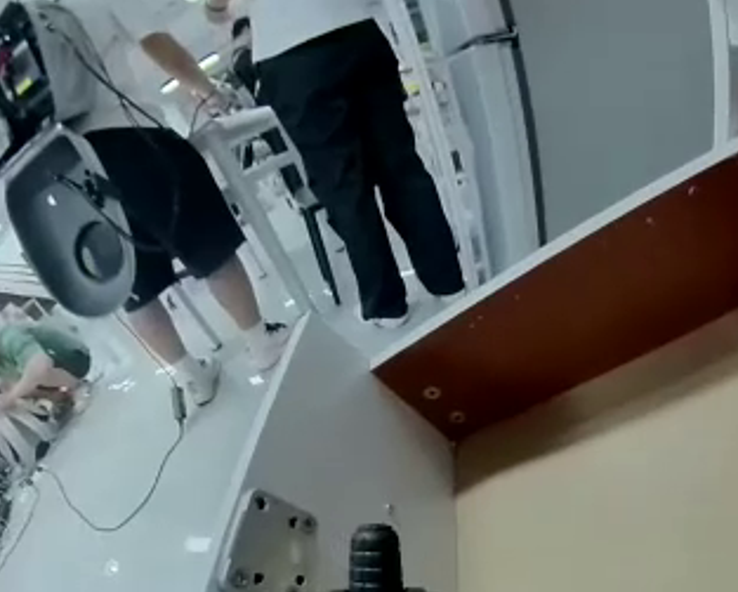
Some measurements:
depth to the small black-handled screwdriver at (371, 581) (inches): 3.5
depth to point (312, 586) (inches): 4.1
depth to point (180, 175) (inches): 39.7
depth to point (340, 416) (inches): 7.2
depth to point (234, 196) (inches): 46.7
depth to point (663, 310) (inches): 7.0
